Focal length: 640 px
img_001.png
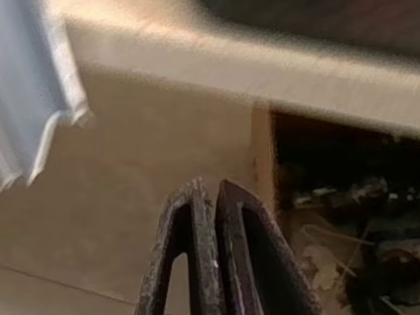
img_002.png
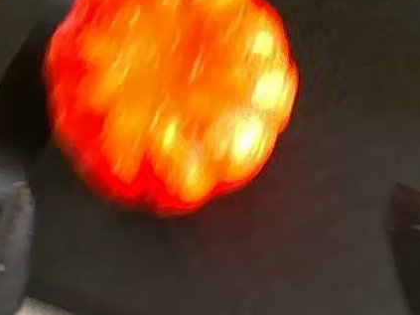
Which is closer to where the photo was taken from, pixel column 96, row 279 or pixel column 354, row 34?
pixel column 96, row 279

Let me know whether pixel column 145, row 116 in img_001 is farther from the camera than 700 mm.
yes

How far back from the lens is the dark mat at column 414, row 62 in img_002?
approx. 254 mm

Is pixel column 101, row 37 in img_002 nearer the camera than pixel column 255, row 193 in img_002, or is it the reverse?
pixel column 101, row 37 in img_002

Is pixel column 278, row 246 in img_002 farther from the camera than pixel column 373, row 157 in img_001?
no

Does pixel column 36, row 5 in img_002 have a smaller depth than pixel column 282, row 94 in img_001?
yes

